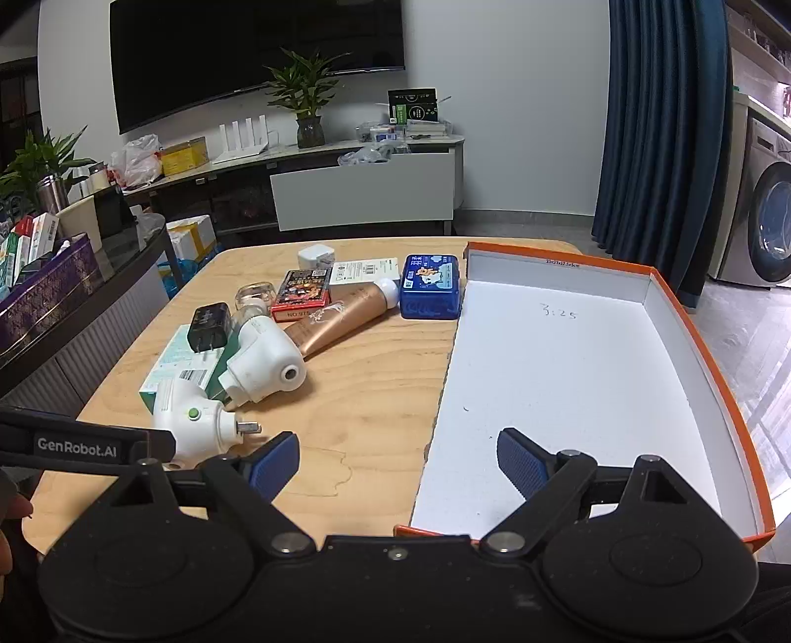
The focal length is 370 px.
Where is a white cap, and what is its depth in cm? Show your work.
Location: (388, 287)
Opposite edges: (382, 278), (396, 304)
Apparent span = sqrt((396 - 382)**2 + (304 - 278)**2) = 30 px
True span ~ 3.0 cm
Distance = focal length * true span / apparent span = 370 * 3.0 / 30 = 37.0 cm
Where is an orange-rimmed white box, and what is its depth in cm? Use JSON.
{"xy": [578, 351], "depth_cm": 31.2}
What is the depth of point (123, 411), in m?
0.28
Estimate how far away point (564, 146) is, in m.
1.38
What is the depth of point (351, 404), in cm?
28.2
